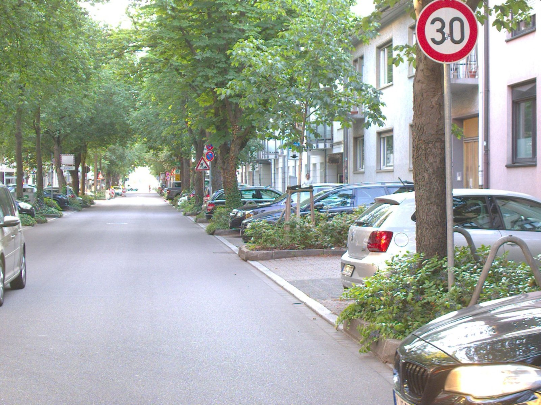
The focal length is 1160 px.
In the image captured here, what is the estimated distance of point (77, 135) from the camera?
76.0 m

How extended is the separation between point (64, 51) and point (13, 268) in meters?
25.5

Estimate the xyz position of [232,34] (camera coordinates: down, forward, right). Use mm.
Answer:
(-5017, 34828, -1143)

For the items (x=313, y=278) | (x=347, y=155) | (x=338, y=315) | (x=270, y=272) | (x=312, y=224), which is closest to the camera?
(x=338, y=315)

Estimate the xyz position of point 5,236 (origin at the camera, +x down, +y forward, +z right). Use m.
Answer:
(0.44, 14.96, -3.43)

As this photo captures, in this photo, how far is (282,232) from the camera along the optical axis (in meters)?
24.1

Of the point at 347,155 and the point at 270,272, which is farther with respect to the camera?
the point at 347,155

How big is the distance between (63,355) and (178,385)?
185cm

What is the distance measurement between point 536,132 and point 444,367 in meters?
24.6

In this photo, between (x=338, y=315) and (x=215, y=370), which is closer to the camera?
(x=215, y=370)

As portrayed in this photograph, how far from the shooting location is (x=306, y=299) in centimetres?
1607

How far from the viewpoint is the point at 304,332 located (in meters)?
12.3

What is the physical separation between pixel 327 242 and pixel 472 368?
19.0 metres

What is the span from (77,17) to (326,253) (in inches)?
549

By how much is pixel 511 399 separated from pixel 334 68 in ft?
61.8

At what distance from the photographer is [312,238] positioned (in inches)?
952

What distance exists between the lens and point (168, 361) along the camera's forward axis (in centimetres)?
999

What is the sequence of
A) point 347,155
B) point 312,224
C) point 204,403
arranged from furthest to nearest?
point 347,155 → point 312,224 → point 204,403

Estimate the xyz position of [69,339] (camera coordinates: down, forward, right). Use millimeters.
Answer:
(1351, 11478, -1999)

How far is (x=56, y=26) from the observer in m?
33.9

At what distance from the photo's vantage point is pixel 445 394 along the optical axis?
555 cm

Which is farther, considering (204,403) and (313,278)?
(313,278)

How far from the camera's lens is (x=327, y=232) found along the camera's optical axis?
24184 mm
